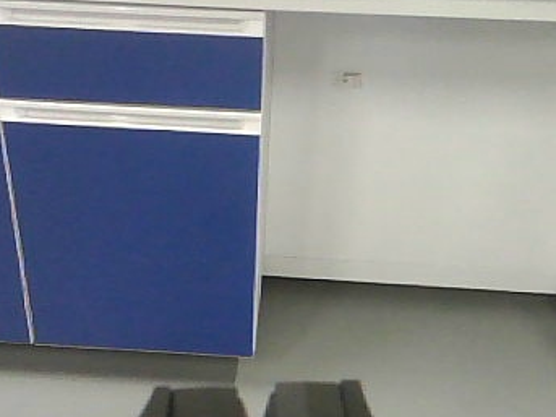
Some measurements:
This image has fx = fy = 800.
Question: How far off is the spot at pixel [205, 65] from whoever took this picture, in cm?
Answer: 112.2 cm

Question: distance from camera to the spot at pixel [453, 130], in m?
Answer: 1.520 m

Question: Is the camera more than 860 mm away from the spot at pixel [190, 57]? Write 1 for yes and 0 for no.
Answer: 1

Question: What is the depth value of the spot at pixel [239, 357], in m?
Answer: 1.482 m

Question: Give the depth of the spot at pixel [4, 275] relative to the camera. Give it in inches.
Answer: 51.6 in

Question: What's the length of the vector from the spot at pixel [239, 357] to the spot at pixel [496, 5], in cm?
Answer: 77.8 cm

